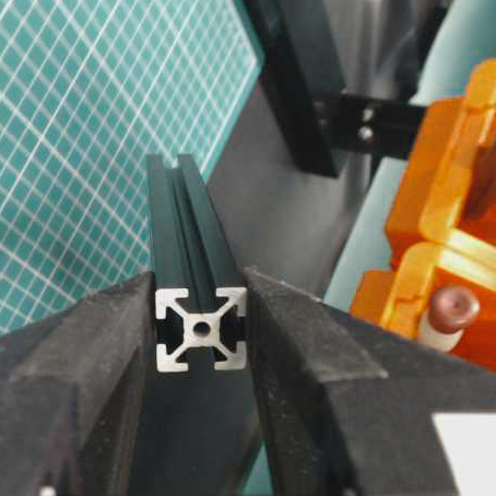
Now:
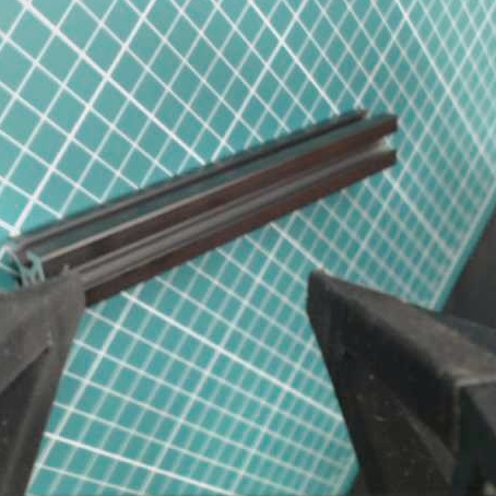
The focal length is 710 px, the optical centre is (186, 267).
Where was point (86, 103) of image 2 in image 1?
out of view
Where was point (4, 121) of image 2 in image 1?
out of view
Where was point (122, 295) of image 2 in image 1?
out of view
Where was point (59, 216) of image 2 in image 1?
out of view
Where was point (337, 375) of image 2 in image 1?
on the gripper
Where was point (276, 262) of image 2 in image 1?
out of view
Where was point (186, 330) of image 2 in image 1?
out of view
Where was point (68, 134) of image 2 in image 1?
out of view
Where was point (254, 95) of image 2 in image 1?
out of view
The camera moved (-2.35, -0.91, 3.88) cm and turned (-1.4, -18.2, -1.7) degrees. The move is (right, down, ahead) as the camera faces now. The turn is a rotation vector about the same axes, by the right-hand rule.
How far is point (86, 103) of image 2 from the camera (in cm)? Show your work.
Match in image 1: out of view, so can't triangulate
Estimated depth ≈ 19.6 cm
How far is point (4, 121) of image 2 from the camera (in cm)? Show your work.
Match in image 1: out of view, so can't triangulate
Estimated depth ≈ 18.3 cm
